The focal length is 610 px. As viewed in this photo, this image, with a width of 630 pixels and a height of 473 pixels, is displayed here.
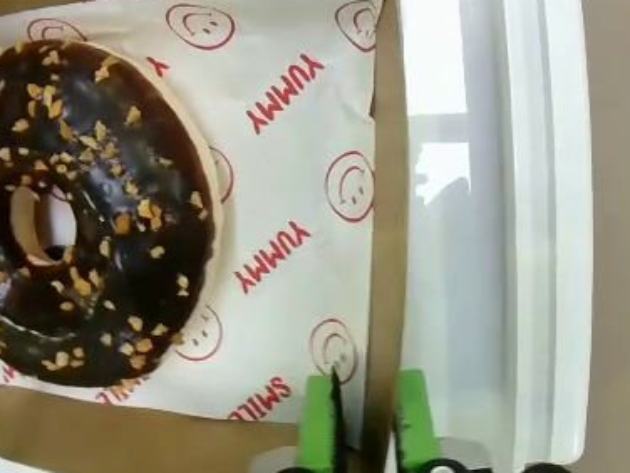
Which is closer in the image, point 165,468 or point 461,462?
point 461,462

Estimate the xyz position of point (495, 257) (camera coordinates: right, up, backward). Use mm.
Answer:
(46, -5, -150)

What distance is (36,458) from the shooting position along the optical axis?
15.8cm

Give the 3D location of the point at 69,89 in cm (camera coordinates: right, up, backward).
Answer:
(-5.7, 3.3, -12.9)

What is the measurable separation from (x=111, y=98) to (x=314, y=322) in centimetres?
8.0

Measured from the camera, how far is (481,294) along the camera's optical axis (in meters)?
0.15

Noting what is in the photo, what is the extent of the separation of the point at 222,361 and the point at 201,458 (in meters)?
0.03

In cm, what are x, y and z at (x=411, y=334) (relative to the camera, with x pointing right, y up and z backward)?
(2.6, -2.7, -16.3)

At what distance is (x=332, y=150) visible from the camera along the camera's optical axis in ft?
0.51

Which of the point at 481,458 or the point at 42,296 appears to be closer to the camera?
the point at 481,458

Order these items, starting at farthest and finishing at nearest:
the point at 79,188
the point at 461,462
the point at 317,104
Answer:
the point at 317,104, the point at 79,188, the point at 461,462

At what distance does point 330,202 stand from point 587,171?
6.5 centimetres

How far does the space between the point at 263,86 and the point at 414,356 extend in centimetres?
8.4

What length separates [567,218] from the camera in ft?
0.44

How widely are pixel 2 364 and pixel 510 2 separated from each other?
0.18 m

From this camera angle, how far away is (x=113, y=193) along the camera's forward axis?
0.428 feet

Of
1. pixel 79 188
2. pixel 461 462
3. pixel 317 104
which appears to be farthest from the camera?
pixel 317 104

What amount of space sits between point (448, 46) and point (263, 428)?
0.384 ft

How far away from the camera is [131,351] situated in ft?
0.47

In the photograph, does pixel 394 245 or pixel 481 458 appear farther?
pixel 394 245

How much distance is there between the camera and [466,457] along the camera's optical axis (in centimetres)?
11.3

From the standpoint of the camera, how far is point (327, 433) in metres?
0.12

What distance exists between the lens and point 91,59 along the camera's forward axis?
134mm
